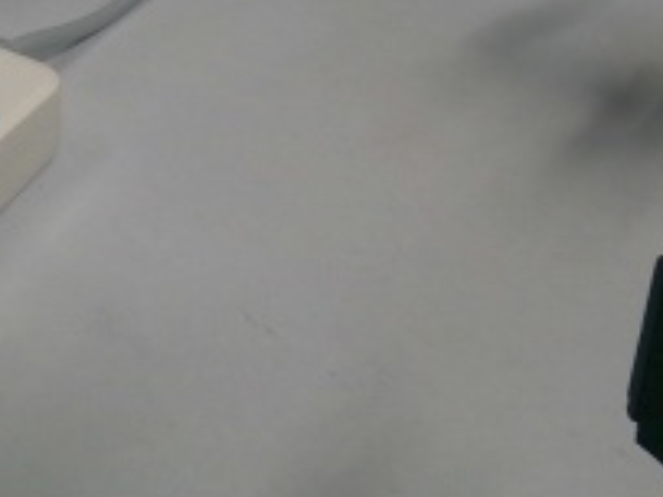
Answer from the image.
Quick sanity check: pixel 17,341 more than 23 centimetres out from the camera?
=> No.
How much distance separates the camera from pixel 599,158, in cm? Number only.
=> 33.7
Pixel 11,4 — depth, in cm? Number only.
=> 28.7
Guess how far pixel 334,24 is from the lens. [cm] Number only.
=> 35.9
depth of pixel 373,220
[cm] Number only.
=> 25.5
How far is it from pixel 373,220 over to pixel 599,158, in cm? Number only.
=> 13.5
